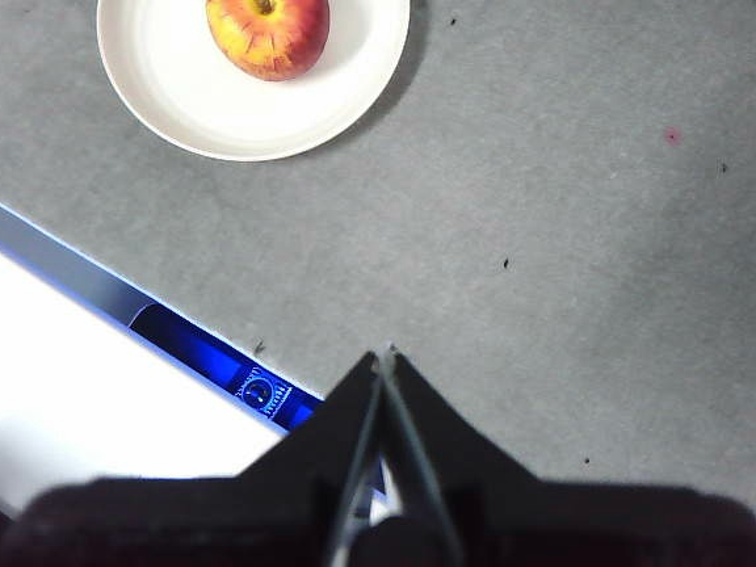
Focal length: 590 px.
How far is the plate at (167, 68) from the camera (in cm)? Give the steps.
Actual size ≈ 19.1 cm
Opposite edges: (100, 49), (402, 49)
Size in pixels = 402 - 100 = 302 px
Depth = focal length * actual size / size in pixels = 590 * 19.1 / 302 = 37.3 cm
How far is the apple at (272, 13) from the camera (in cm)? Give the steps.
Actual size ≈ 6.9 cm
Opposite edges: (206, 13), (328, 13)
Size in pixels = 328 - 206 = 122 px
Depth = focal length * actual size / size in pixels = 590 * 6.9 / 122 = 33.4 cm
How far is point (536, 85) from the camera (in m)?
0.384
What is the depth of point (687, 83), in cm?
37.9
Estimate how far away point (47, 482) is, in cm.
35.1
